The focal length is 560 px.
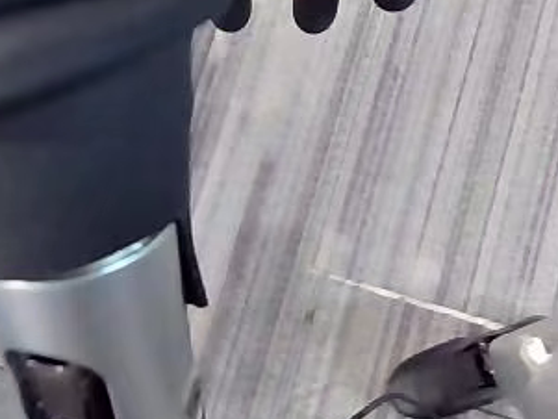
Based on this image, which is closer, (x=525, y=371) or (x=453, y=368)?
(x=525, y=371)

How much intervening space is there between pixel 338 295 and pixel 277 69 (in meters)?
0.312

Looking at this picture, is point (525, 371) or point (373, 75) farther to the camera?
point (373, 75)

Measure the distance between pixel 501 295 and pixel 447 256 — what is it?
0.207 ft

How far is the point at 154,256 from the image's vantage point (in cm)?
6.9

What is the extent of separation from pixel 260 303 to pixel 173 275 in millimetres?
626

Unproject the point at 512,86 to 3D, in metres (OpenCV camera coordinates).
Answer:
(0.257, -0.139, 0.640)

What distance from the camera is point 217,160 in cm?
75.6

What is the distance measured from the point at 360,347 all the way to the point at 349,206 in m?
0.160

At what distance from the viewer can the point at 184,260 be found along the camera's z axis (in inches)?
3.05

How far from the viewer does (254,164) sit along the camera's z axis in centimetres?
73.5

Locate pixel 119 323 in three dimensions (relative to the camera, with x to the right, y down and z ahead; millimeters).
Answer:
(-20, 14, 69)

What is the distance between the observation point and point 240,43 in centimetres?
78.4

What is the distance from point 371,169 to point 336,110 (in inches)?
3.62

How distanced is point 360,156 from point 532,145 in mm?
183

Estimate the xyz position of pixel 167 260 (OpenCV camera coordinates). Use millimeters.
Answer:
(-15, 6, 72)

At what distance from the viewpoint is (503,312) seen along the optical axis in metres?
0.597

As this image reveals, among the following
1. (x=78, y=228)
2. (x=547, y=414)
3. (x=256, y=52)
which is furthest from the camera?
(x=256, y=52)

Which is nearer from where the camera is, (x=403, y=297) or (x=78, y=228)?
(x=78, y=228)

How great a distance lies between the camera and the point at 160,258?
7.0 centimetres

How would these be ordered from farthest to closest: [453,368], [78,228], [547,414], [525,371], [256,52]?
[256,52] > [453,368] > [525,371] > [547,414] > [78,228]

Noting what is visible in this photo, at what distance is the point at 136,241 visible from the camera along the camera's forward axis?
0.214 feet

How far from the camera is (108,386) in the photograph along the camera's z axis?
7.3 centimetres
